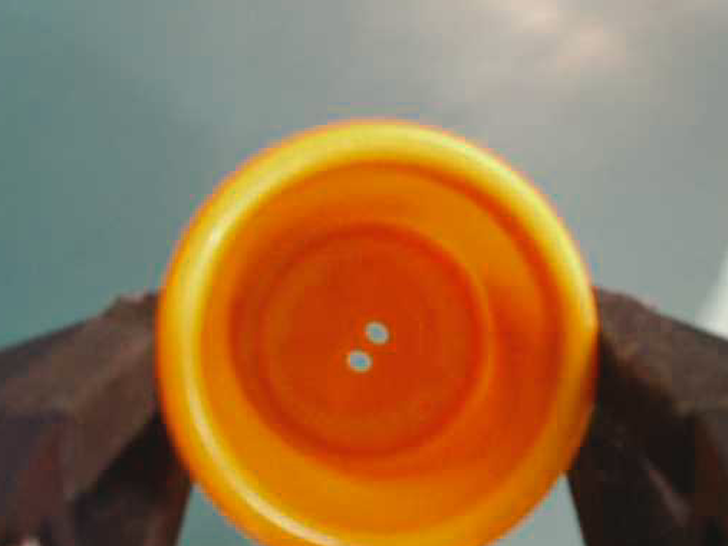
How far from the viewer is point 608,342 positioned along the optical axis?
0.375ft

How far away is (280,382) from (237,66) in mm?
153

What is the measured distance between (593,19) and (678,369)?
0.738 feet

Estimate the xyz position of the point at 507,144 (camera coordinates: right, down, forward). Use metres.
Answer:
(0.045, -0.041, 0.288)

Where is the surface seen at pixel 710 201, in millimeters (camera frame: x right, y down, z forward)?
(111, -23, 292)

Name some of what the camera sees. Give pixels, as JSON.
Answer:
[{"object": "cup", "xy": [374, 351]}]

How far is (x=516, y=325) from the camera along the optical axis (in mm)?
134

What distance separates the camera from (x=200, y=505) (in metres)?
0.26

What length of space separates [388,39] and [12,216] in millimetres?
127

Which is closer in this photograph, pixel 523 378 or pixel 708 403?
pixel 708 403

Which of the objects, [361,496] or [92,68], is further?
[92,68]

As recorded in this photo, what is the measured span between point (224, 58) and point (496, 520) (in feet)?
0.66

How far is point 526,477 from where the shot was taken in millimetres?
117

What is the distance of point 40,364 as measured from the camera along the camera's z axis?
9.8 cm

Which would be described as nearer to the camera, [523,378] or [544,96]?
[523,378]

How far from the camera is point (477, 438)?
13.5 cm

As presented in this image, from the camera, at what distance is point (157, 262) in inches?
10.56

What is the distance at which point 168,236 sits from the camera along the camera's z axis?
0.27 m
